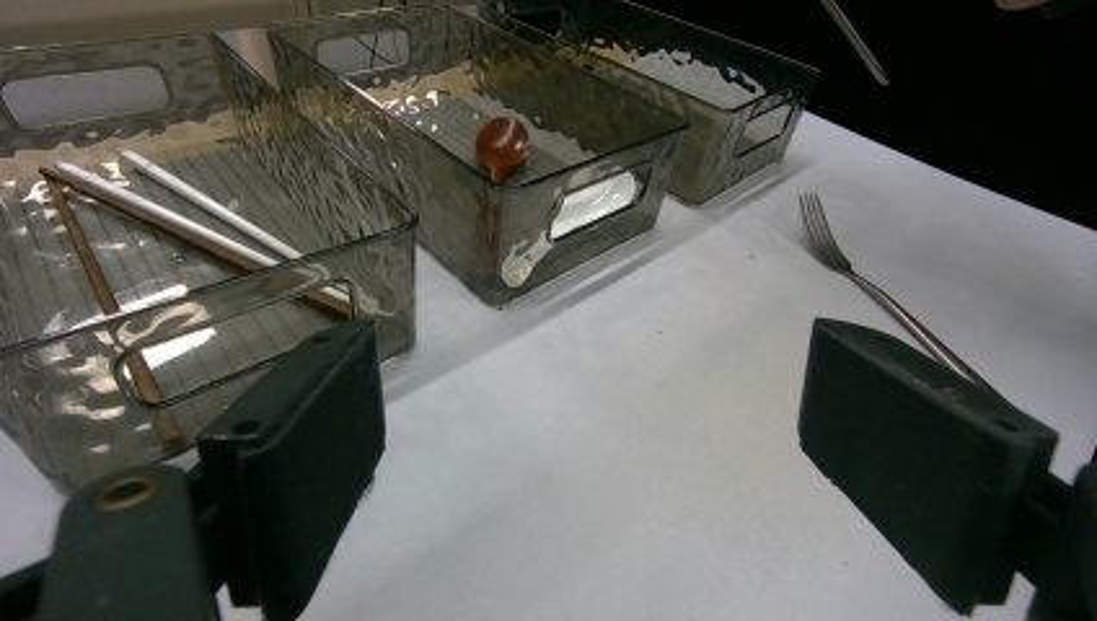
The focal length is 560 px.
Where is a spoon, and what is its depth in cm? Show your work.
Position in the image: (505, 135)
Edge pixels: (482, 159), (525, 135)
Apparent size = √((525 - 482)² + (159 - 135)²) = 49 px
Real size ≈ 3.6 cm
Depth = focal length × real size / apparent size = 560 × 3.6 / 49 = 41.1 cm
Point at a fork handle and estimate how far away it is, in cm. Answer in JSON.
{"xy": [912, 324], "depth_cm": 34.7}
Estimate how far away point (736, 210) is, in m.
0.43
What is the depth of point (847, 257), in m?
0.40
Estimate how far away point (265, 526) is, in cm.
6.2
